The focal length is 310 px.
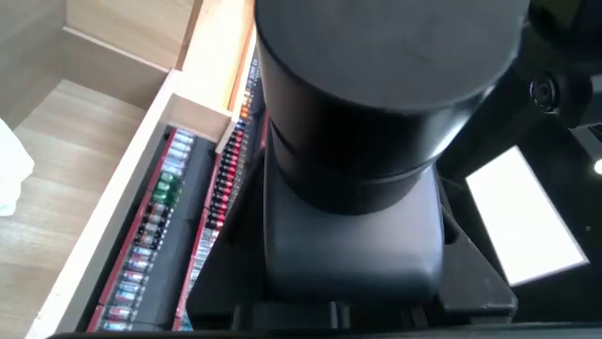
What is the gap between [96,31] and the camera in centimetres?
69.9

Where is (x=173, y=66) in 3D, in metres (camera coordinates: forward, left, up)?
(0.774, 0.320, 0.259)

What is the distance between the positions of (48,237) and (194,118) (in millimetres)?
469

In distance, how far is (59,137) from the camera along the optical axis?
68.2 cm

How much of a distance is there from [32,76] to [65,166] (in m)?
0.195

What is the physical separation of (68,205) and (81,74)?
0.349 metres

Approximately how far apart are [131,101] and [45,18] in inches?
9.84

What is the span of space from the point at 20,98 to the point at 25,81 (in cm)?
3.7

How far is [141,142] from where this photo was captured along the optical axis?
23.58 inches

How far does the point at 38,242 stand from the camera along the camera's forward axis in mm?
551

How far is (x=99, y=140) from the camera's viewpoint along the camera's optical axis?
726 millimetres

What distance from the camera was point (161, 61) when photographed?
0.761 m

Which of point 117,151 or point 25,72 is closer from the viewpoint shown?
point 25,72

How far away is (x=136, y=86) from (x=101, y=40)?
123 mm

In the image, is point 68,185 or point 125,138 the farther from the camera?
point 125,138

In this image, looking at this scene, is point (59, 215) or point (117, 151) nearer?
point (59, 215)

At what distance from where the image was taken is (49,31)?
0.638 m

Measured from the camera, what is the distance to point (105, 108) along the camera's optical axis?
30.84 inches

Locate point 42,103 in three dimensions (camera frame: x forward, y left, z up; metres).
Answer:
(0.707, 0.597, 0.152)

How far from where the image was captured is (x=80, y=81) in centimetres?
77.1

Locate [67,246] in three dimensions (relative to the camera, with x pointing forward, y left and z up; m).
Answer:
(0.569, 0.434, -0.144)
